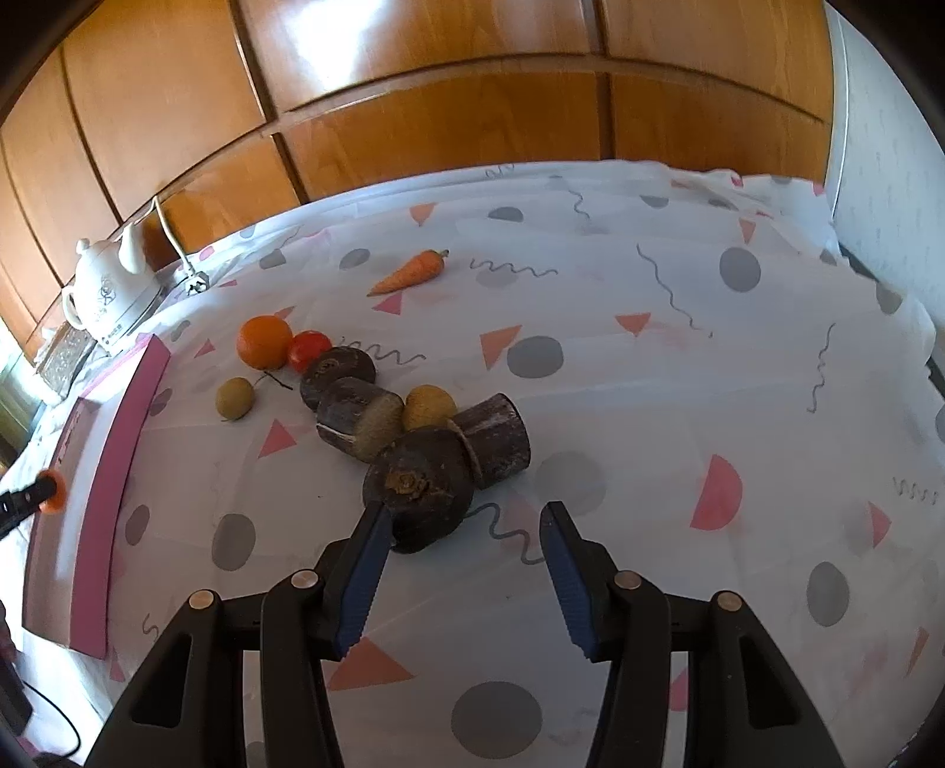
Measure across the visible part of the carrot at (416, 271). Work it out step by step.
Actual size: about 5.8 cm
Edge pixels: (378, 295), (445, 254)
Size in pixels = sqrt((445 - 378)^2 + (295 - 254)^2) = 79 px
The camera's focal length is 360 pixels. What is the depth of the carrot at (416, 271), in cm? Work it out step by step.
Distance = focal length * actual size / size in pixels = 360 * 5.8 / 79 = 26.4 cm
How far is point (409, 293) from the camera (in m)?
0.253
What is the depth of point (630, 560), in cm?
11.9
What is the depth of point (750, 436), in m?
0.136
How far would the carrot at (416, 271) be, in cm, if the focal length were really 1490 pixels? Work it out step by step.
Distance = focal length * actual size / size in pixels = 1490 * 5.8 / 79 = 109.4 cm
